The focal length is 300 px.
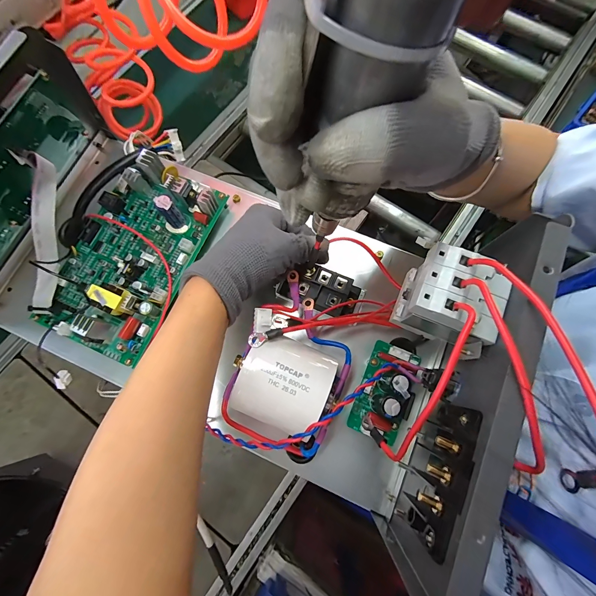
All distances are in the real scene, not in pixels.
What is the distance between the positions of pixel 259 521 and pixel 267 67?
0.676 meters

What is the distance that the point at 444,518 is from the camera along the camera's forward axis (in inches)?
7.35

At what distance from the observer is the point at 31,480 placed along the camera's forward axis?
18.64 inches

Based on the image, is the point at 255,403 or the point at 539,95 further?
the point at 539,95

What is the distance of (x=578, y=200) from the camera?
0.234 m

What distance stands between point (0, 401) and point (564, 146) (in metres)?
0.981

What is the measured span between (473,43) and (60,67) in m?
1.040

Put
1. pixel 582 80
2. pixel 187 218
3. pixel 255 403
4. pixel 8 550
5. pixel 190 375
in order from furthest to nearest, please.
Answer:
pixel 582 80 > pixel 8 550 > pixel 187 218 > pixel 255 403 > pixel 190 375

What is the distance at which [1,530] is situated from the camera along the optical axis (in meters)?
0.383

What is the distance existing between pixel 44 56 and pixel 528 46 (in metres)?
1.246

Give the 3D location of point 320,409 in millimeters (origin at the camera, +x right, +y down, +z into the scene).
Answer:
(18, 89, 237)

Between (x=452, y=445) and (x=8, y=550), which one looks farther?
(x=8, y=550)

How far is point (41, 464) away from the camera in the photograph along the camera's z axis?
1.692 feet

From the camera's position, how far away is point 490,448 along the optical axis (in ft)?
0.537

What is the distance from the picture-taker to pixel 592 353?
0.180 meters

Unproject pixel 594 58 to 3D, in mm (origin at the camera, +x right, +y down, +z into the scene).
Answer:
(749, -604, 755)

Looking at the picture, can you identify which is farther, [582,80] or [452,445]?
[582,80]

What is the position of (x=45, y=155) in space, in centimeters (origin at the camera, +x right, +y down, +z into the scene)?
(-30.1, -17.0, 35.6)

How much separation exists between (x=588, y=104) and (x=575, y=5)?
0.468m

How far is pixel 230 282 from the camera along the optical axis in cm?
22.3

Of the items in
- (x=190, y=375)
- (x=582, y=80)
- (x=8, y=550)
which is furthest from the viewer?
(x=582, y=80)

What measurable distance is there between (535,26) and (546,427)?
1.228 meters

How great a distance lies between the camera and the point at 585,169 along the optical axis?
230 mm
